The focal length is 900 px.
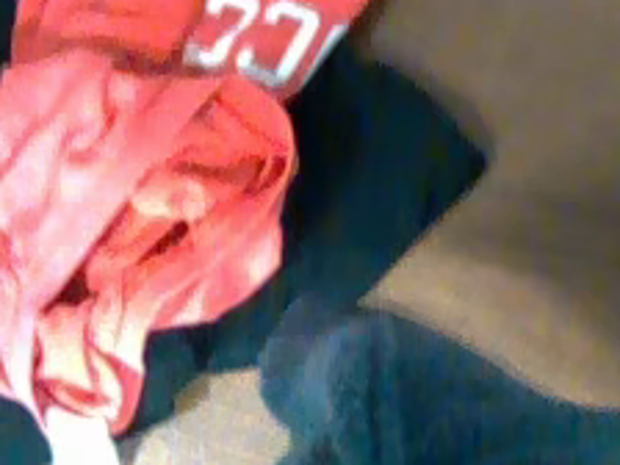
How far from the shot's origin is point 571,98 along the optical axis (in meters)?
0.475

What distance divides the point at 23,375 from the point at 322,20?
236 mm

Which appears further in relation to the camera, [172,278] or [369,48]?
[369,48]

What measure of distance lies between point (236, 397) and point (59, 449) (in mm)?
94

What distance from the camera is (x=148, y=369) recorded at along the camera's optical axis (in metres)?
0.474

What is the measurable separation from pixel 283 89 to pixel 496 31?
12.4cm

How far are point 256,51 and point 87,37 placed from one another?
0.298ft

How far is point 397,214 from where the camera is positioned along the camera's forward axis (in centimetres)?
47.5

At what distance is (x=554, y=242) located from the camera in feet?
1.531

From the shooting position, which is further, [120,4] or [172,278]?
[120,4]

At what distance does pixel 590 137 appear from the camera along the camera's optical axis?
47.0cm

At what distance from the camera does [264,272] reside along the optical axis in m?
0.470

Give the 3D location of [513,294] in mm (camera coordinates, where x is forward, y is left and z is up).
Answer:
(468, -108, -32)

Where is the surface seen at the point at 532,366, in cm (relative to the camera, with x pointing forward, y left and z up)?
(46.1, -11.6, -6.9)

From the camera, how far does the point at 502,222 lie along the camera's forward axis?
0.474 metres

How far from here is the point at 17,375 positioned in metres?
0.469

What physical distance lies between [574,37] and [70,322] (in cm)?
30.3

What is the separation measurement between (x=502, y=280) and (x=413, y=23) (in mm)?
152

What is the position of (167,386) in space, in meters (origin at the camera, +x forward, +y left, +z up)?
(0.479, 0.072, -0.078)

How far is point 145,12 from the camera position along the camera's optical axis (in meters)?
0.484
